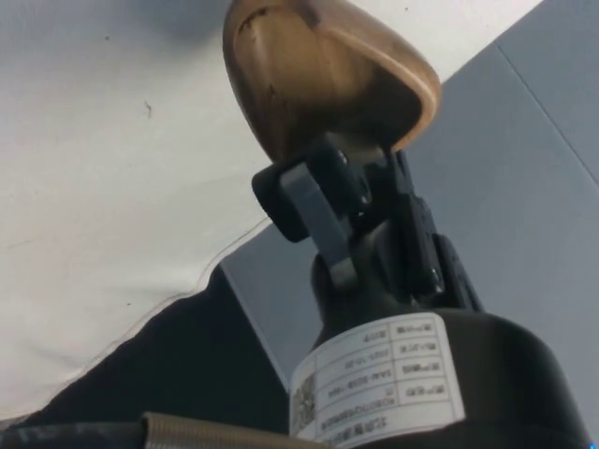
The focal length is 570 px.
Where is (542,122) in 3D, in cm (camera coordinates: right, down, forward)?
(43.8, -20.4, 104.3)

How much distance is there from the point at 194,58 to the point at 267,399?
3.976 ft

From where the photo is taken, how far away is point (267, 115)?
21.4 cm

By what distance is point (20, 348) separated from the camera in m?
0.553

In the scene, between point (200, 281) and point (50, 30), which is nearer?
point (50, 30)

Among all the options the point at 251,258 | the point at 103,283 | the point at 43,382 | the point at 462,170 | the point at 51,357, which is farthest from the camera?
the point at 251,258

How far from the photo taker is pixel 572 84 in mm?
1012

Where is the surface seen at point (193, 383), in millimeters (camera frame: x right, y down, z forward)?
(-257, 357, 1363)

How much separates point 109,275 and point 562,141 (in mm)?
855

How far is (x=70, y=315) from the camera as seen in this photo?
541 millimetres

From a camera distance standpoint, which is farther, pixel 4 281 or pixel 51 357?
pixel 51 357

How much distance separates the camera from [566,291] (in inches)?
41.59

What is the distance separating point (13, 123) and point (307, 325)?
1.126m

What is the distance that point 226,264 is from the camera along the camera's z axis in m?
1.458

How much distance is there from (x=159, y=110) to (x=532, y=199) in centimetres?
91.5

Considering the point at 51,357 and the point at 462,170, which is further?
the point at 462,170

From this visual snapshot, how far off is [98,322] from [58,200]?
1.002 feet

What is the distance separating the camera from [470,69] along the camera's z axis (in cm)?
109.8

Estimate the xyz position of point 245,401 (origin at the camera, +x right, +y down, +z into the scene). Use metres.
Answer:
(-0.134, 0.405, 1.380)

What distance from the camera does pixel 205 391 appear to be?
136.7 centimetres

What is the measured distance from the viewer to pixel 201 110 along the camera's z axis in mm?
328

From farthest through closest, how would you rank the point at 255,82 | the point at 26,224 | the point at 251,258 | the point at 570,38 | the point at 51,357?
the point at 251,258, the point at 570,38, the point at 51,357, the point at 26,224, the point at 255,82

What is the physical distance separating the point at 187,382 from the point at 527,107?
37.47 inches
